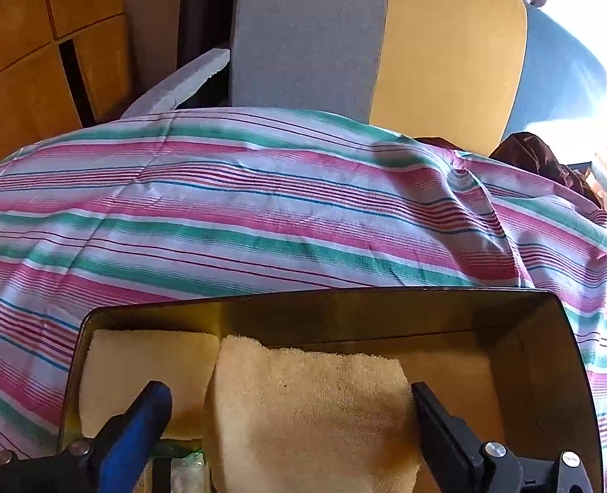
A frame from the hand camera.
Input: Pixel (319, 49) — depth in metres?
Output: 0.651
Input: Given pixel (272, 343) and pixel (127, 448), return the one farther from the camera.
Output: pixel (272, 343)
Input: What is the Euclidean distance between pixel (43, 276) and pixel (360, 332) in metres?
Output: 0.256
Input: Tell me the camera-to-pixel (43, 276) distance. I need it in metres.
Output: 0.189
